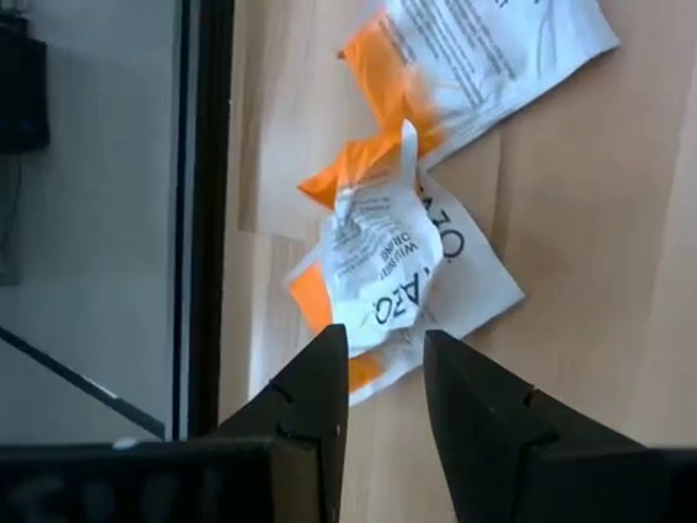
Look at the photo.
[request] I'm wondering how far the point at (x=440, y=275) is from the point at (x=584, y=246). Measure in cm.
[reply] 4.9 cm
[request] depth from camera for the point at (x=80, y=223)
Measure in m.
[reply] 2.047 m
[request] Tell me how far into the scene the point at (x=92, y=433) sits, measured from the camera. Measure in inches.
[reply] 84.7 in
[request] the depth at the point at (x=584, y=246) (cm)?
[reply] 14.7 cm
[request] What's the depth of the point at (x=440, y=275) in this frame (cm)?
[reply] 17.3 cm
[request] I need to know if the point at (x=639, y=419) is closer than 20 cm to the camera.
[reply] yes
